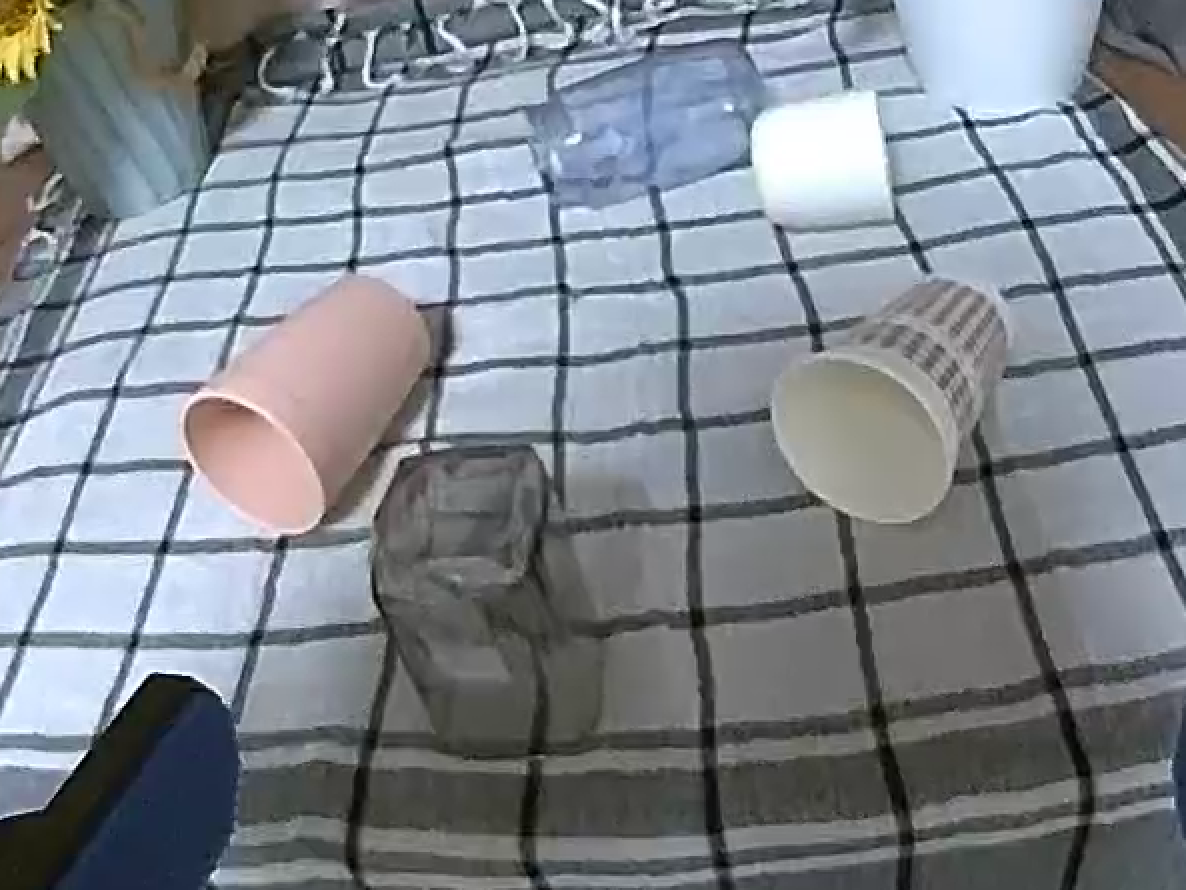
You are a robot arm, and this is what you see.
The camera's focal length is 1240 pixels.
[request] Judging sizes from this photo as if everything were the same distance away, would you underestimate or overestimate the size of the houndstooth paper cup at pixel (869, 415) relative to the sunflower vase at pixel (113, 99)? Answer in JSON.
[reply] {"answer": "overestimate"}
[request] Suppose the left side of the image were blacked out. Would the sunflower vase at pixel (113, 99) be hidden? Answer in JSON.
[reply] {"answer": "yes"}
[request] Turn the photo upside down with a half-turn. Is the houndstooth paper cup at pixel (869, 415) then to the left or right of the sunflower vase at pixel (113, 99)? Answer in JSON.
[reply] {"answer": "left"}
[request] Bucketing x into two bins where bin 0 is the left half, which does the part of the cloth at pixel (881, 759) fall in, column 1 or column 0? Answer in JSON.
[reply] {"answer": "column 1"}
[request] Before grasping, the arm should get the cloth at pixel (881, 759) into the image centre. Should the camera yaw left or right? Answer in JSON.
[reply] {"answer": "right"}
